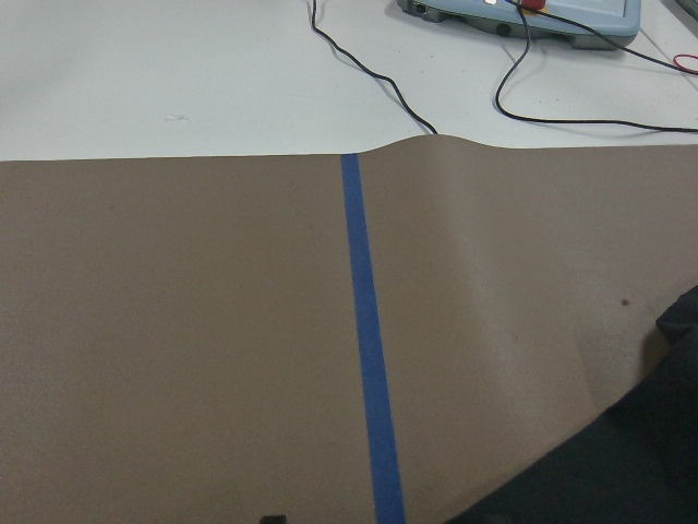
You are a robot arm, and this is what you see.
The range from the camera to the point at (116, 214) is 26.7 cm.
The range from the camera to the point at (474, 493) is 18.0 cm.
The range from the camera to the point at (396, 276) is 24.3 cm.
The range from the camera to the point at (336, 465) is 18.5 cm.
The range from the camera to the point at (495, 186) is 28.6 cm.
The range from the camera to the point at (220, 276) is 24.1 cm.
